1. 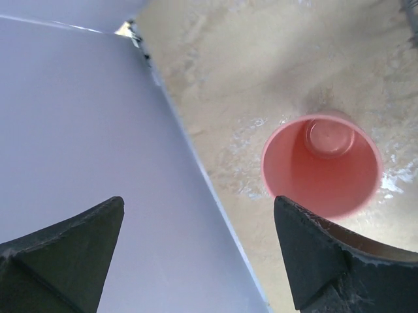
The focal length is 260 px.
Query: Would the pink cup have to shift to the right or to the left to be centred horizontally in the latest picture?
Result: left
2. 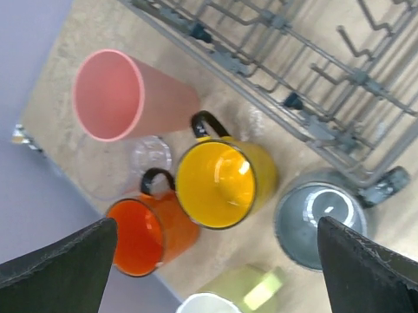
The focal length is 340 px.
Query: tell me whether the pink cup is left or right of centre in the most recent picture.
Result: left
